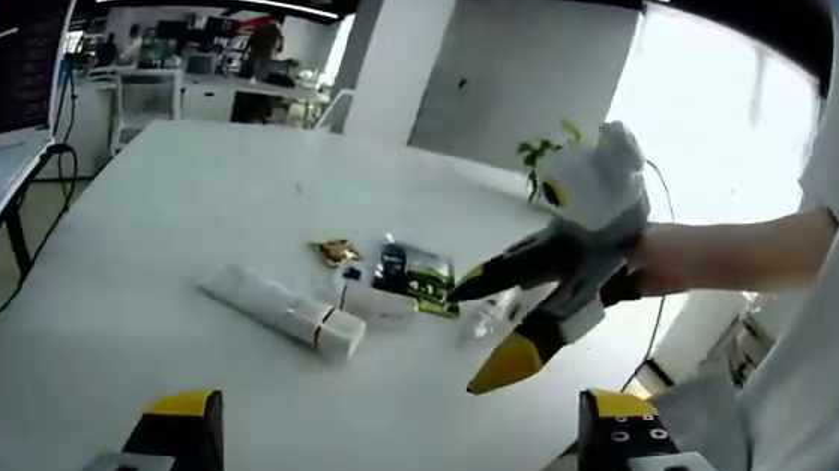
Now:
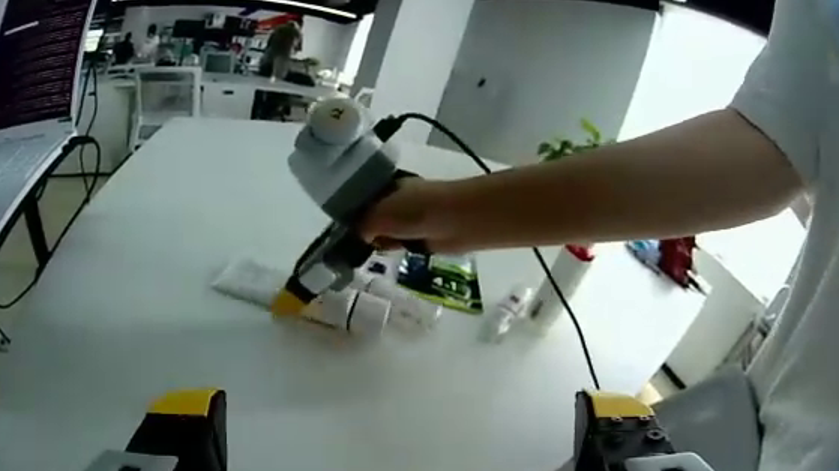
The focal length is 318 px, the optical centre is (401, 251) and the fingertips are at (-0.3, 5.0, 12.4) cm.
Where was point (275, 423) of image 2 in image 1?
[264, 426]
